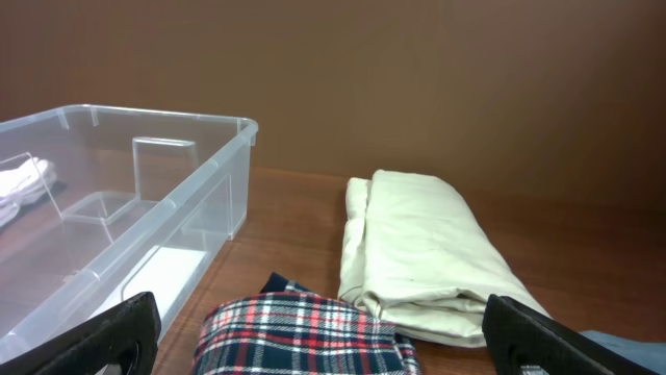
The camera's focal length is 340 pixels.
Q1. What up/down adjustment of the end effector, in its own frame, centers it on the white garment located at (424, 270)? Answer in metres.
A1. down by 0.139

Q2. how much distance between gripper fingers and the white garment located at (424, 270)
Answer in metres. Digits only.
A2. 0.255

